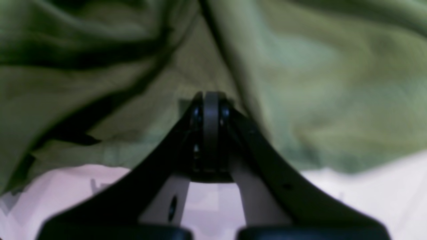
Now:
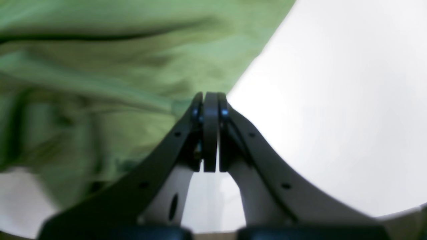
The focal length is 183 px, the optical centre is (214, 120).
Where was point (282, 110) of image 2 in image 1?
out of view
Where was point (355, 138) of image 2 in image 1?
out of view
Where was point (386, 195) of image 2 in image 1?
out of view
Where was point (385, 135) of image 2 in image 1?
out of view
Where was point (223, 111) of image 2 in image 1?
on the gripper
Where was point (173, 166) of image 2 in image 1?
on the gripper
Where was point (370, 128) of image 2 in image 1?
out of view
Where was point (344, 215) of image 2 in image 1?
on the gripper
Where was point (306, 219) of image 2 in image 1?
on the gripper
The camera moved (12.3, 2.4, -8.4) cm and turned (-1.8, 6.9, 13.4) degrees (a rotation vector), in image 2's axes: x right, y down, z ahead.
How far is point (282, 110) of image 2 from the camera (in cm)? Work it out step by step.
In image 1: out of view, so can't triangulate
Depth by eye ≈ 21.7 cm
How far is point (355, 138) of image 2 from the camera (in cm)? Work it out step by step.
In image 1: out of view, so can't triangulate
Depth by eye ≈ 23.8 cm
